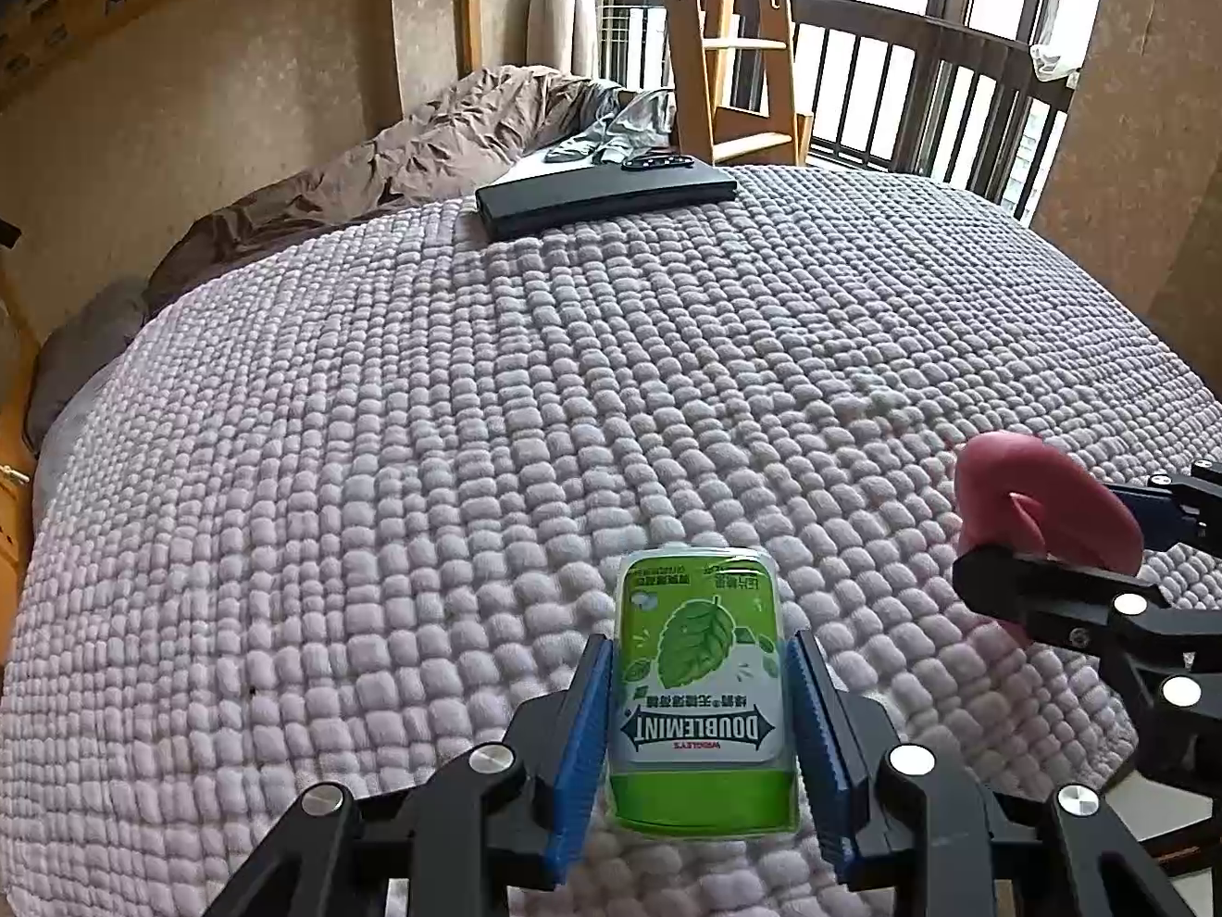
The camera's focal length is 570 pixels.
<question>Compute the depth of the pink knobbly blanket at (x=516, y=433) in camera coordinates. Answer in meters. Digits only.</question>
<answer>0.193</answer>
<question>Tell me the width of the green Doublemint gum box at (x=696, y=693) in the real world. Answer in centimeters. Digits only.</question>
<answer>3.3</answer>
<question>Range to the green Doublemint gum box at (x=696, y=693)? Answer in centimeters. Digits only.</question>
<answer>10.5</answer>
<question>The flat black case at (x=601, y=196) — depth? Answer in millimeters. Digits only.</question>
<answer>295</answer>
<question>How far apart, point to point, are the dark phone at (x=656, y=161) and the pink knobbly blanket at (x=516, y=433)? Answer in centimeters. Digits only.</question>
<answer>26.2</answer>
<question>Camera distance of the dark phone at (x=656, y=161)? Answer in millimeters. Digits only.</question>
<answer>337</answer>
